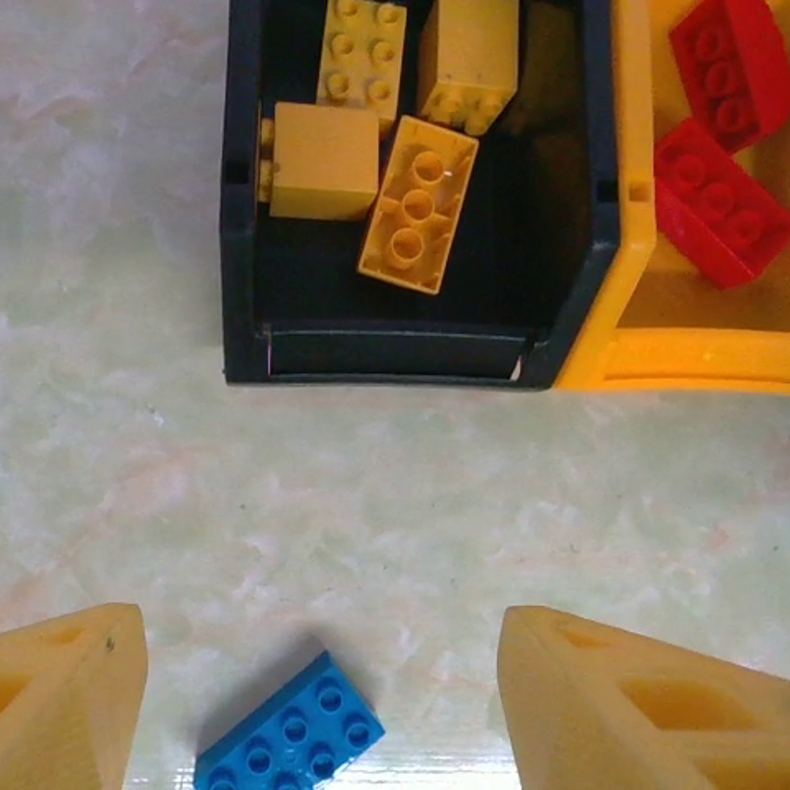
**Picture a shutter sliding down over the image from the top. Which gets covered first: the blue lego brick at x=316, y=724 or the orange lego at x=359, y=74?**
the orange lego

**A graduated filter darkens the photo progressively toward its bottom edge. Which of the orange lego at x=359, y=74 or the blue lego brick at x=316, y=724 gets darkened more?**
the blue lego brick

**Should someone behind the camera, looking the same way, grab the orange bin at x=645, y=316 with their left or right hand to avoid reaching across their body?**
right

